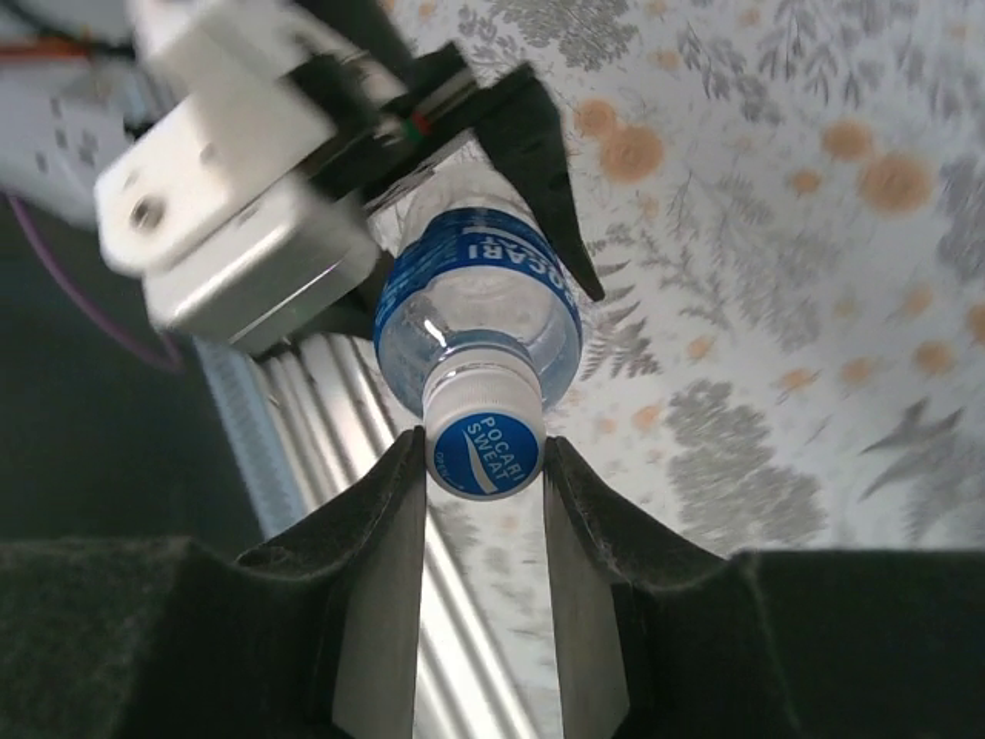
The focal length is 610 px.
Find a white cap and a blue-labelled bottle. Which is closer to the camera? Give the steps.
White cap: at (484, 408), depth ≈ 13.5 cm
Blue-labelled bottle: at (477, 337), depth ≈ 15.9 cm
Comparison: 13.5 < 15.9
Answer: white cap
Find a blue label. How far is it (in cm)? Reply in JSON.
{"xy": [487, 453], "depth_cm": 13.8}
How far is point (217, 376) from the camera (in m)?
0.517
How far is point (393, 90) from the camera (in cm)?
15.4
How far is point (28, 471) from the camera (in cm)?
47.6
